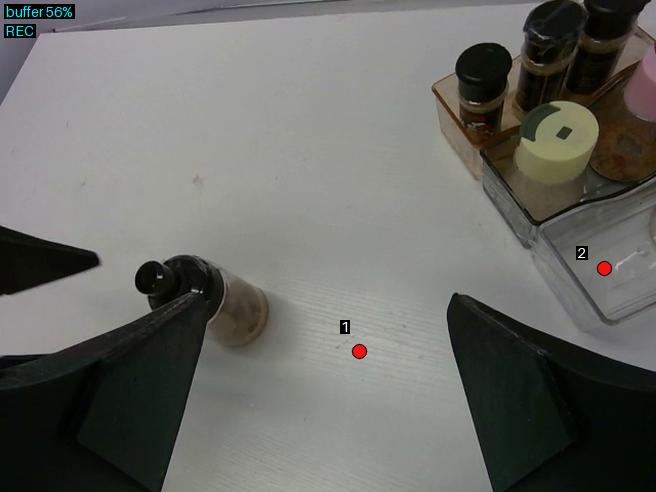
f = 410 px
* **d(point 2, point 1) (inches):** 8.4
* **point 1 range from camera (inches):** 14.2
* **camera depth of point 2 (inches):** 12.7
